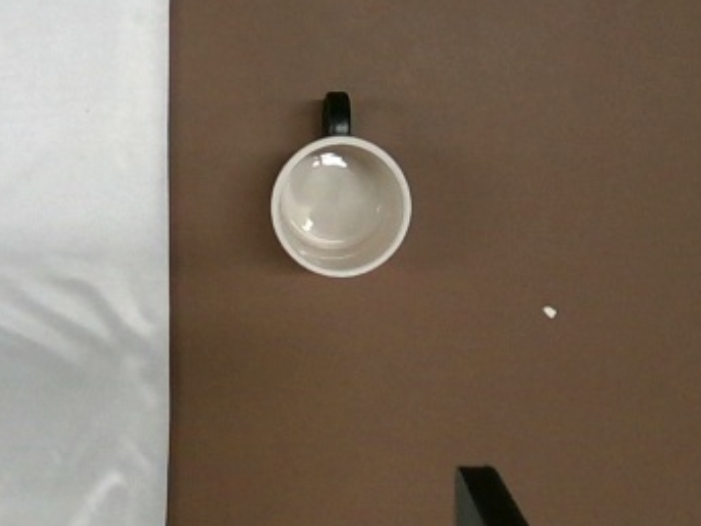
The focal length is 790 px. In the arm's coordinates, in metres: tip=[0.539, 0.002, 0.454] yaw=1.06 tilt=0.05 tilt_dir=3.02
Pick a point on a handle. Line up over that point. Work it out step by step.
Handle: pixel (339, 100)
Spot straight below the gripper: (270, 231)
Error right in the picture ~ 0.052 m
Error up in the picture ~ 0.099 m
Picture right, in the arm's axes = (cos(yaw), sin(yaw)) = (cos(1.06), sin(1.06)) = (0.489, 0.872)
Picture up, in the arm's axes = (-sin(yaw), cos(yaw)) = (-0.872, 0.489)
Move = error right * picture right + error up * picture up = 0.052 * (0.489, 0.872) + 0.099 * (-0.872, 0.489) = (-0.061, 0.094) m
Goal = tip + move = (0.539, 0.002) + (-0.061, 0.094) = (0.478, 0.096) m
Distance to move = sqrt((-0.061)**2 + 0.094**2) = 0.112 m
Lined up before moving (within 0.02 m)? 0.112 >= 0.02, so no
